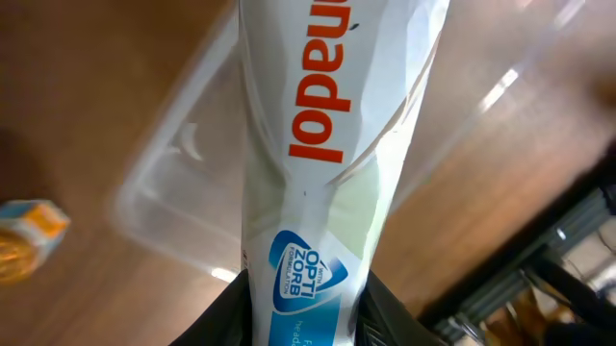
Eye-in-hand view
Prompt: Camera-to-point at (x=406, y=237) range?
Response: 33.8 centimeters

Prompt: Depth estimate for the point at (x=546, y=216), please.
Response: 37.3 centimeters

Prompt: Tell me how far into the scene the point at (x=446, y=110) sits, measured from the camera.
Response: 28.5 centimeters

